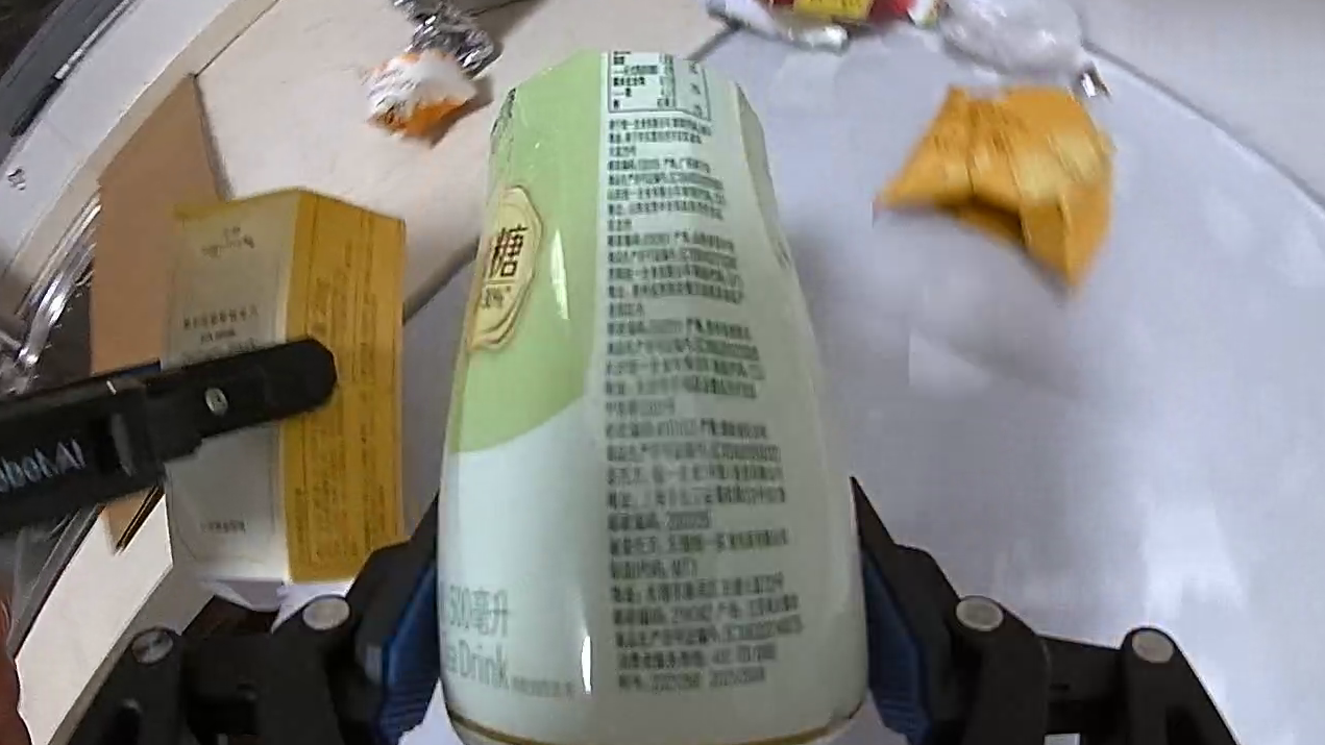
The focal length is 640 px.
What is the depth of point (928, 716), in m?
0.061
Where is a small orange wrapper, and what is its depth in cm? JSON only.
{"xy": [1015, 164], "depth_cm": 16.1}
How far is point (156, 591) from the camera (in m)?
0.226
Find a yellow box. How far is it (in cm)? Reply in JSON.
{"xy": [297, 497], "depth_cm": 14.6}
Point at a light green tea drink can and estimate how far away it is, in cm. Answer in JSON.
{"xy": [651, 582], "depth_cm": 7.1}
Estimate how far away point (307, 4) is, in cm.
50.7
